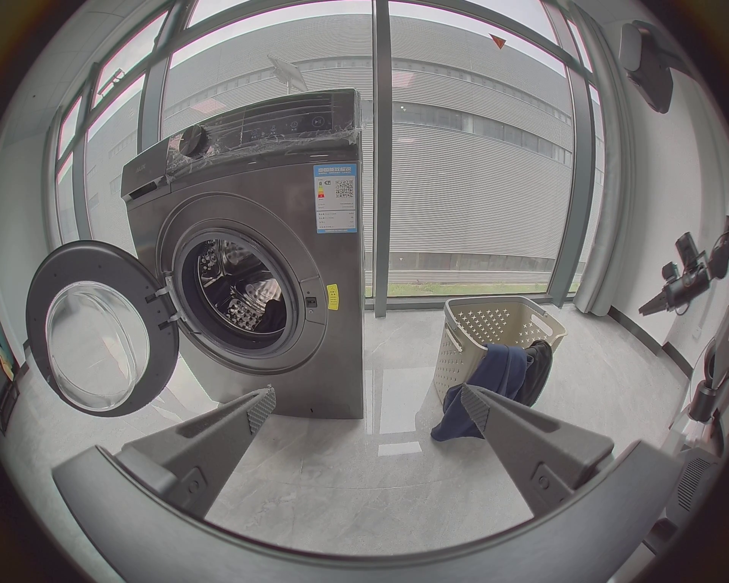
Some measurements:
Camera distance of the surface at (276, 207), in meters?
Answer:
0.301 meters.
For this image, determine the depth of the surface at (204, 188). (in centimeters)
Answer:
27.6 centimeters.
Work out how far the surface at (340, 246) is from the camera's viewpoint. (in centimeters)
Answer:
33.1 centimeters.
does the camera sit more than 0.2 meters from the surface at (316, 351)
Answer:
Yes.
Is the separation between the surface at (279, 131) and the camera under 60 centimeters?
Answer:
Yes.
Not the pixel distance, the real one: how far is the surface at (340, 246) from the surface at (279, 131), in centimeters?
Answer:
21.4 centimeters.
